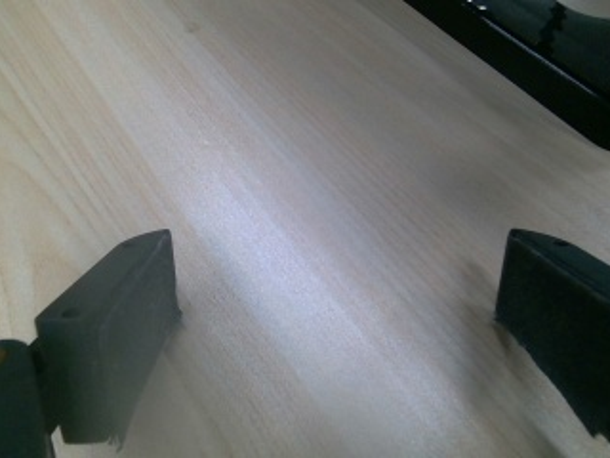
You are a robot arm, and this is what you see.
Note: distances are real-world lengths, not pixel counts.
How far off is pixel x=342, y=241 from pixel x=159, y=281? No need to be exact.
50 millimetres
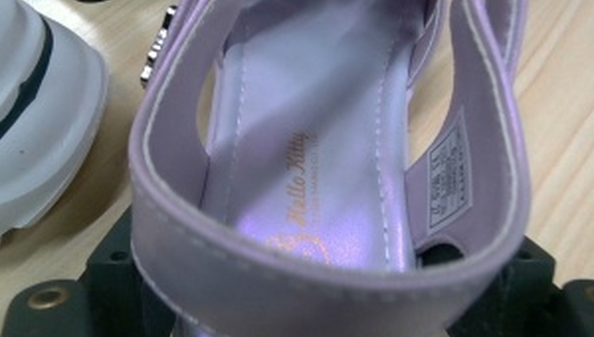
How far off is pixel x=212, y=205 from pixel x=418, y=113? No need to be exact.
80 millimetres
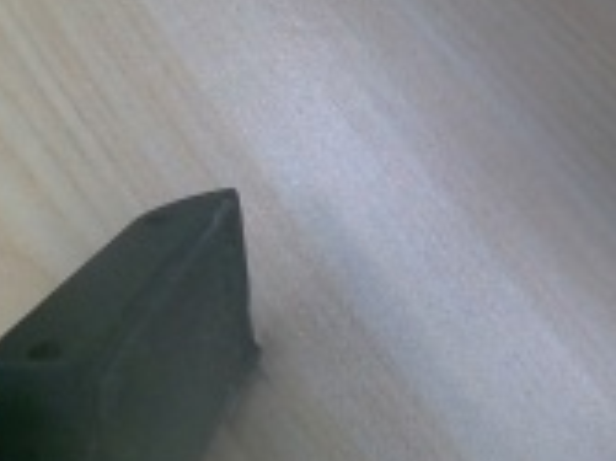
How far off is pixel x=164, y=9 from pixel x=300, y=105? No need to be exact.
31 millimetres
